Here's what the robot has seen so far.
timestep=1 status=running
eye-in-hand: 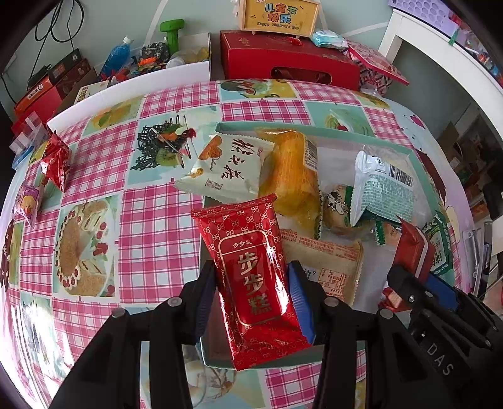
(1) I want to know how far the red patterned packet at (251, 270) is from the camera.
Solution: 119 millimetres
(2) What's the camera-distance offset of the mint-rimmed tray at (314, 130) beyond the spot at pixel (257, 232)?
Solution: 82 millimetres
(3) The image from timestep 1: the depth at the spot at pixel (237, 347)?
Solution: 100 millimetres
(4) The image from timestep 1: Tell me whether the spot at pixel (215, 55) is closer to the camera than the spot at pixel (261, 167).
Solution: no
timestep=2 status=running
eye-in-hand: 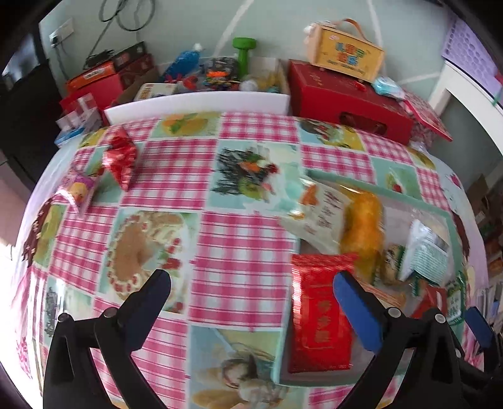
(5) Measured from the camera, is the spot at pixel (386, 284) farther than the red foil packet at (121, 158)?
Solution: no
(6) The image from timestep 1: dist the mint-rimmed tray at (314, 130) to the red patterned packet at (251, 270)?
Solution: 179 millimetres
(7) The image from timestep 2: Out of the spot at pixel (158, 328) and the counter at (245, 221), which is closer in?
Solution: the spot at pixel (158, 328)
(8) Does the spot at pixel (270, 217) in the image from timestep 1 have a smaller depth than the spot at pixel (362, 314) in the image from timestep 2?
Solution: no
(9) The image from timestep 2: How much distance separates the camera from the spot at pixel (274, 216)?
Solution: 225 millimetres
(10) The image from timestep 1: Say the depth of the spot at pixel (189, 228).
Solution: 178 millimetres
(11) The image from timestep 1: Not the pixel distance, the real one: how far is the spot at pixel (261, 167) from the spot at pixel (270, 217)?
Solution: 59 millimetres
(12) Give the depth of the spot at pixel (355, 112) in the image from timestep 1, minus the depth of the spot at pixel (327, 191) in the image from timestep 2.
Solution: 67 millimetres
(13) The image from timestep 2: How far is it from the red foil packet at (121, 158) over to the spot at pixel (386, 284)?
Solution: 361 millimetres
